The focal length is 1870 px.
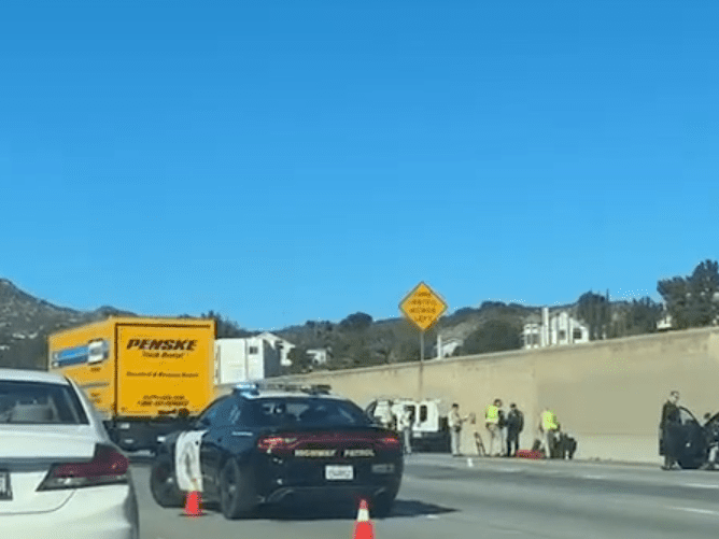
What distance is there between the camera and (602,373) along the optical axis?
2106 inches

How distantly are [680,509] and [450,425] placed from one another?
1380 inches

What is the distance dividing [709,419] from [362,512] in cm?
2443

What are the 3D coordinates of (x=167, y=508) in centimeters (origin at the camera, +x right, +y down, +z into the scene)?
(-236, 296, 2344)

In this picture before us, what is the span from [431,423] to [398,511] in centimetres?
3365

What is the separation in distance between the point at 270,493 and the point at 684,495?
28.2 feet

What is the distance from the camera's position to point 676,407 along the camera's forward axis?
40896mm

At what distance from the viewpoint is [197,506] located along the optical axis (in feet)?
71.0

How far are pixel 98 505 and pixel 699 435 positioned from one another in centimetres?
2984

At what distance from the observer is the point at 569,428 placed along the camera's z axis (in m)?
55.1

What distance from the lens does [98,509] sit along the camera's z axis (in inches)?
446

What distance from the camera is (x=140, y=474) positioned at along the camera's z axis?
3511 centimetres

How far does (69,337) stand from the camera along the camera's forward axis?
155ft

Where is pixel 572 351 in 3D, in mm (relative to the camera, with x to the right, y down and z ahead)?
(6322, 2435, 55472)

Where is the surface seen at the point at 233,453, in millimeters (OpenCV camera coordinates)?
(-1380, 2027, 20801)

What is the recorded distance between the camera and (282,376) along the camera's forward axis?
74.2m

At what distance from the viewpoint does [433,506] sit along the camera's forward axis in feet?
79.4
